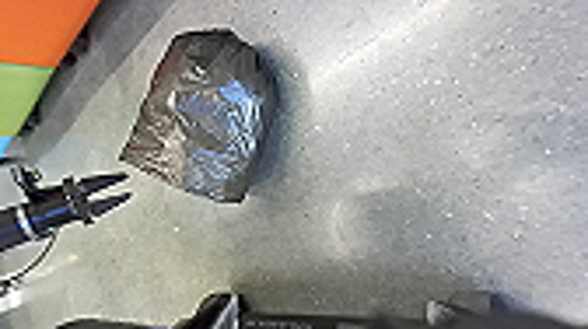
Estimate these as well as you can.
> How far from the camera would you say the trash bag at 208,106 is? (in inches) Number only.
23.0
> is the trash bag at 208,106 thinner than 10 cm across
no
